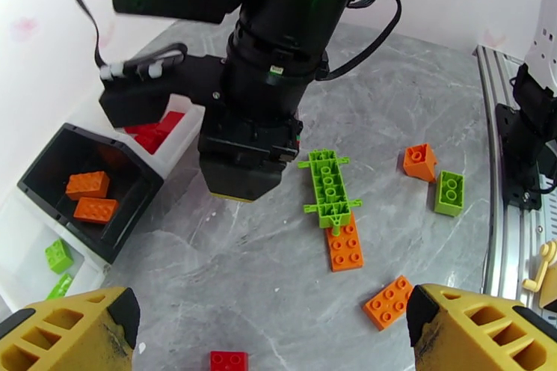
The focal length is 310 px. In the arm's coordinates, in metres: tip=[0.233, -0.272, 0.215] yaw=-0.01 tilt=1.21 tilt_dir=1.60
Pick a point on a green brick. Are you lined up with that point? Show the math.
Green brick: pixel (450, 193)
Going straight down, the gripper lands at: (298, 354)
Error right in the image ≈ 0.184 m
Error up in the image ≈ 0.153 m
Image right, in the arm's axes = (cos(yaw), sin(yaw)) = (cos(-0.01), sin(-0.01)) = (1.000, -0.010)
Image up, in the arm's axes = (-sin(yaw), cos(yaw)) = (0.010, 1.000)
Move = error right × image right + error up × image up = 0.184 × (1.000, -0.010) + 0.153 × (0.010, 1.000) = (0.186, 0.151) m
Target = tip + move = (0.233, -0.272) + (0.186, 0.151) = (0.419, -0.121) m
Length of the move = √(0.186² + 0.151²) = 0.240 m
Lined up (within 0.02 m)? 0.240 ≥ 0.02, so no
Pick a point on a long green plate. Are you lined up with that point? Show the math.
Long green plate: pixel (330, 190)
Going straight down, the gripper lands at: (298, 354)
Error right in the image ≈ 0.040 m
Error up in the image ≈ 0.164 m
Image right, in the arm's axes = (cos(yaw), sin(yaw)) = (cos(-0.01), sin(-0.01)) = (1.000, -0.010)
Image up, in the arm's axes = (-sin(yaw), cos(yaw)) = (0.010, 1.000)
Move = error right × image right + error up × image up = 0.040 × (1.000, -0.010) + 0.164 × (0.010, 1.000) = (0.042, 0.164) m
Target = tip + move = (0.233, -0.272) + (0.042, 0.164) = (0.275, -0.108) m
Length of the move = √(0.042² + 0.164²) = 0.169 m
Lined up (within 0.02 m)? 0.169 ≥ 0.02, so no
